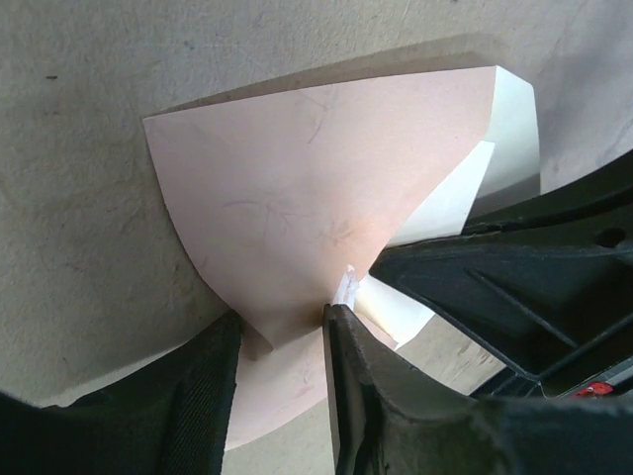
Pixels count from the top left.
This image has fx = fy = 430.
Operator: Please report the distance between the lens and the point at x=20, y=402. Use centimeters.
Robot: Approx. 3.7 cm.
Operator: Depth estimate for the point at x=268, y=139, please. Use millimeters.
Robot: Approx. 117 mm.
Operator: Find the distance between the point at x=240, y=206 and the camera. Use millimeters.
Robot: Approx. 123 mm.
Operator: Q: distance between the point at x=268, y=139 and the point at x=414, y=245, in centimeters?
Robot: Approx. 7.7 cm.
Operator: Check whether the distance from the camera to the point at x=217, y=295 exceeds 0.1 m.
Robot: Yes.
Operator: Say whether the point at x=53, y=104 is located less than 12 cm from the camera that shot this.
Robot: Yes.
